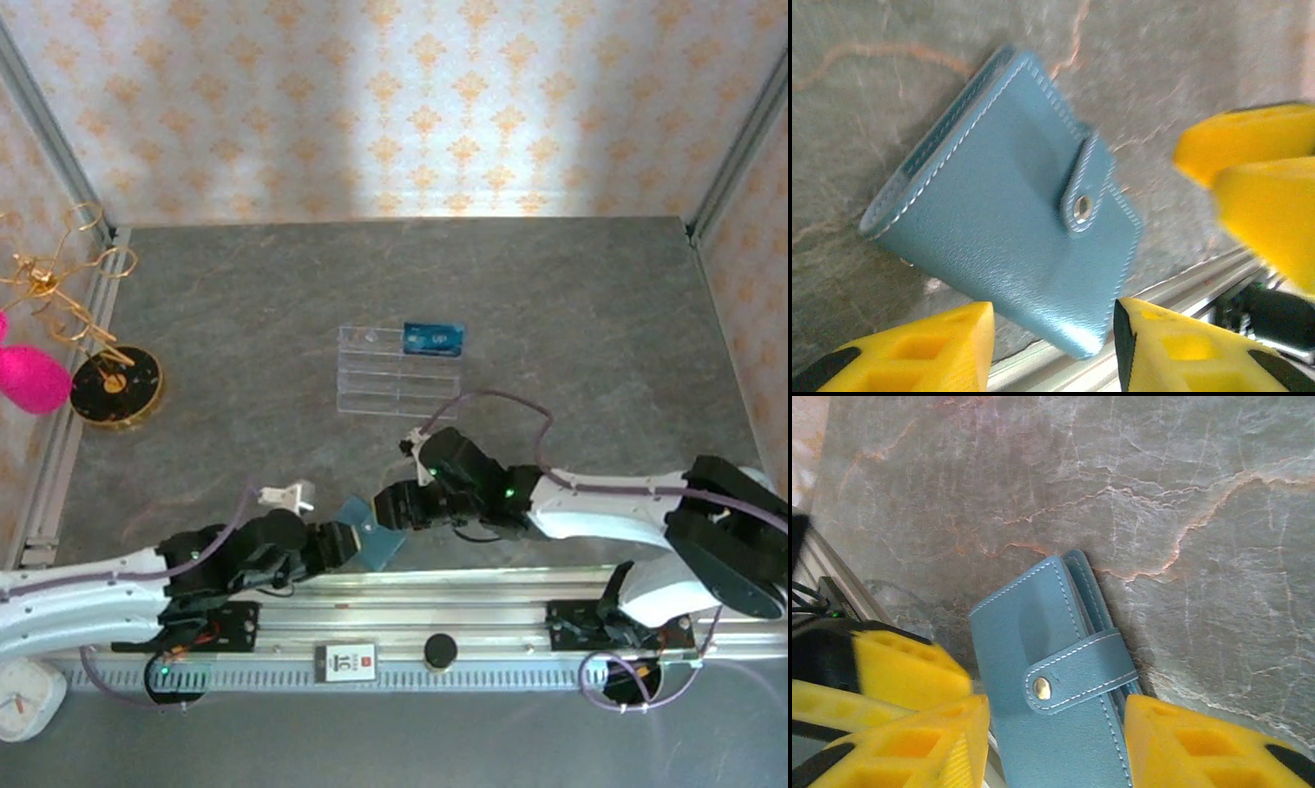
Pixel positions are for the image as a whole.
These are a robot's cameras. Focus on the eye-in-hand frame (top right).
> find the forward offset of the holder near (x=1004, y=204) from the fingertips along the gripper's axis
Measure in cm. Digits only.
2.0
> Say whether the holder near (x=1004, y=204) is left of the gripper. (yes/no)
yes
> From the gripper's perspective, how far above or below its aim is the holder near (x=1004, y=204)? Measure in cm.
2.6 up
